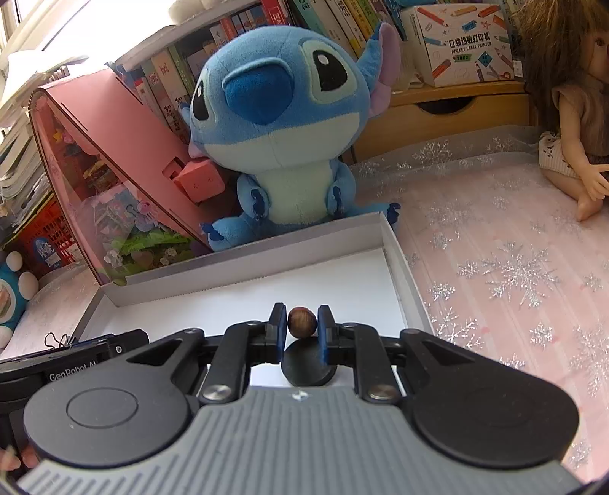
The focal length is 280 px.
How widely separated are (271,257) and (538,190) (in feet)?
0.845

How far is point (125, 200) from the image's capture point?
235 millimetres

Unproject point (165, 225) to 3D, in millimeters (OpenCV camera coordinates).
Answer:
(-128, -15, 246)

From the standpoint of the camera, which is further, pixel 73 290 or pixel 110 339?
pixel 73 290

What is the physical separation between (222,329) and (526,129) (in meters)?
0.381

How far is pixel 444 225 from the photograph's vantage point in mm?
209

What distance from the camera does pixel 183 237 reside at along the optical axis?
249 millimetres

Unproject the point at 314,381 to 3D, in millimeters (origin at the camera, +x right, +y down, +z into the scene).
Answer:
(7, 77, 143)

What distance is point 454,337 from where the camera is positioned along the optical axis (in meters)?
0.141

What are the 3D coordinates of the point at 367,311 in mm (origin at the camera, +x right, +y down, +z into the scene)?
(42, 44, 174)

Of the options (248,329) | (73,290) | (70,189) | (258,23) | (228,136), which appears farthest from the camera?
(73,290)

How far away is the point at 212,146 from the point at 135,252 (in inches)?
5.81

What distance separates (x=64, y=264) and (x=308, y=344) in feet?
1.673

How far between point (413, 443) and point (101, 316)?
0.312 m

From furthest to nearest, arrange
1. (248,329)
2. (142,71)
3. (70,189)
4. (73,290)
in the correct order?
(73,290), (142,71), (70,189), (248,329)

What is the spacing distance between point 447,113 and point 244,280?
27.1 centimetres

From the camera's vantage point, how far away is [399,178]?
26.8 centimetres

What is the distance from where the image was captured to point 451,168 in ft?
0.831

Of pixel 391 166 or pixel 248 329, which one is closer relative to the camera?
pixel 248 329

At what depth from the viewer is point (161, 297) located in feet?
0.816

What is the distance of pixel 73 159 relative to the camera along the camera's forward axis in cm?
20.1

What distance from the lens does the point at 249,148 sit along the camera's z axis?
0.188 m

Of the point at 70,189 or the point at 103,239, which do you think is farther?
the point at 103,239
